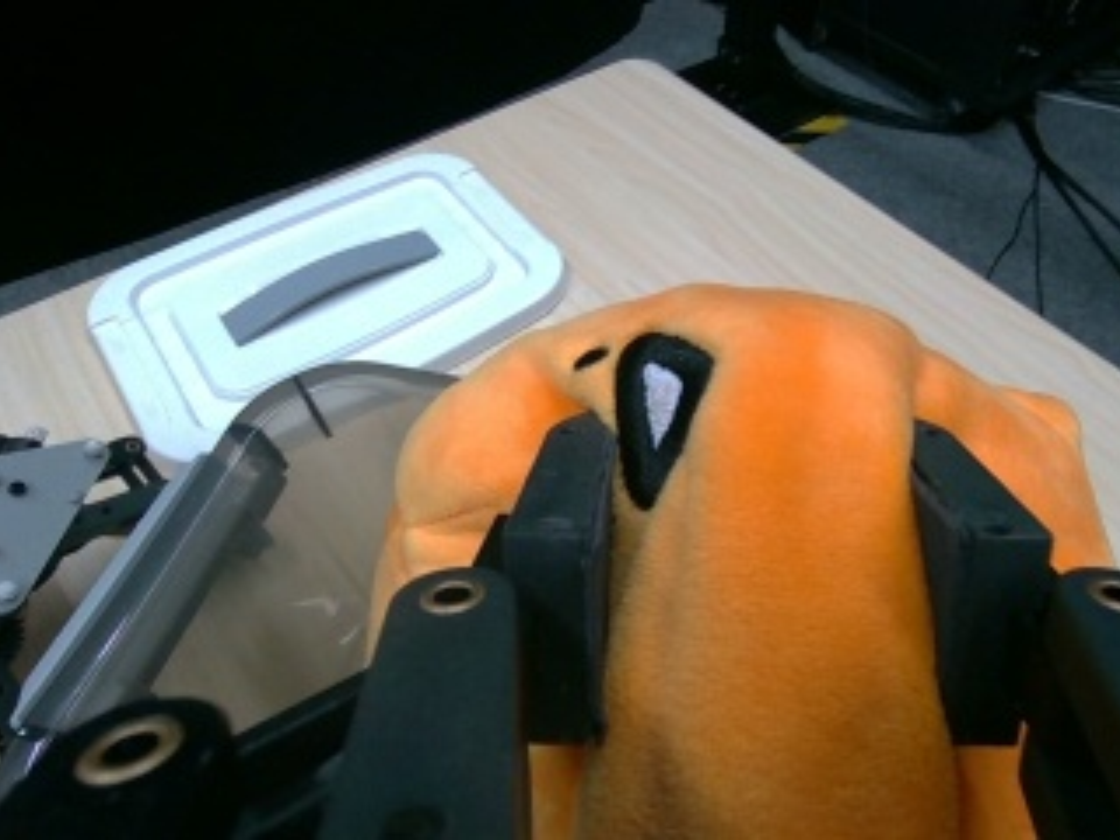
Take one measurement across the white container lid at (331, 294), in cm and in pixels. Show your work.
Physical size ~ 24.0 cm
Endpoints: (114, 373), (529, 224)
Size in pixels = sqrt((529 - 114)**2 + (373 - 224)**2) = 441 px
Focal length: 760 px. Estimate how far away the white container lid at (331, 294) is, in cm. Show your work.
Depth = focal length * physical size / size in pixels = 760 * 24.0 / 441 = 41.4 cm
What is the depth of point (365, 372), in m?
0.25
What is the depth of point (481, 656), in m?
0.06
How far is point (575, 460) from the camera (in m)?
0.09
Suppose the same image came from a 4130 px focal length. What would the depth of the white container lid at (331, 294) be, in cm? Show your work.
Depth = focal length * physical size / size in pixels = 4130 * 24.0 / 441 = 224.8 cm
